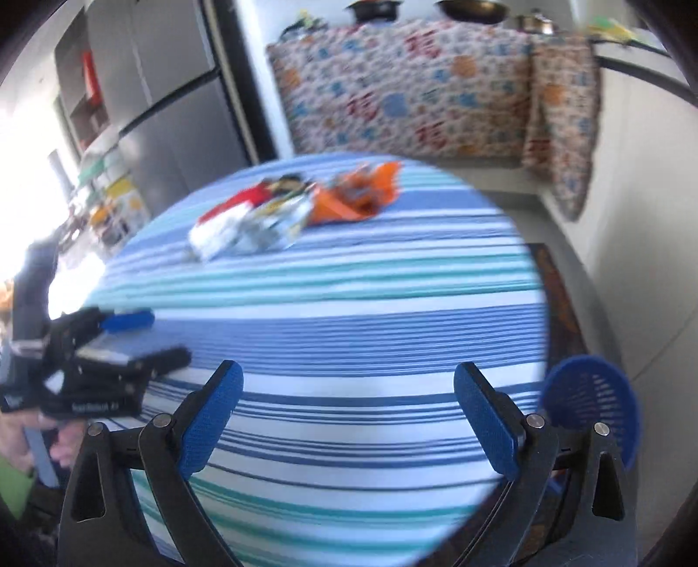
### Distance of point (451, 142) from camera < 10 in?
No.

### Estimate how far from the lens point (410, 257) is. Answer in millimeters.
Around 236 mm.

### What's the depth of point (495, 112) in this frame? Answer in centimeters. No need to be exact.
I'd say 67 cm.

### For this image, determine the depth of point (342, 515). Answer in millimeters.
Point (342, 515) sits about 104 mm away.

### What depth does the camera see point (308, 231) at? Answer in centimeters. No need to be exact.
29 cm, roughly.

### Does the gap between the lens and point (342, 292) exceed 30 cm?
No.

